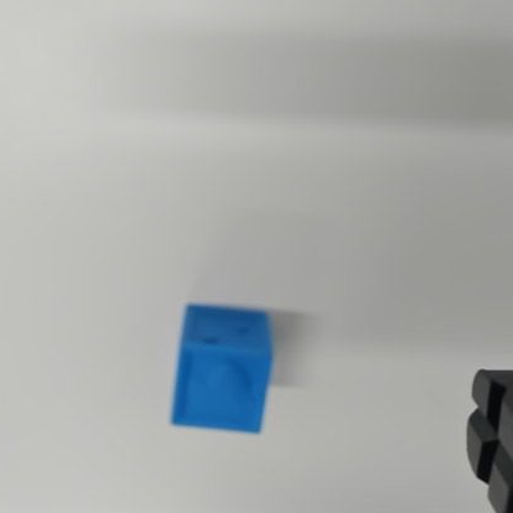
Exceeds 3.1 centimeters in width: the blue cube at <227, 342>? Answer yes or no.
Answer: yes
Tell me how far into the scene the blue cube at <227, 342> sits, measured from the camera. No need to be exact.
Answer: 36 centimeters
